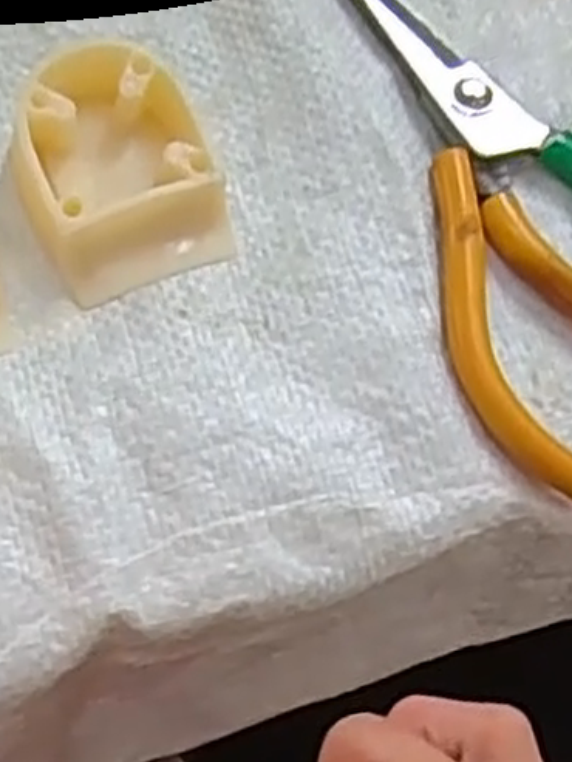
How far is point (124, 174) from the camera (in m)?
0.263
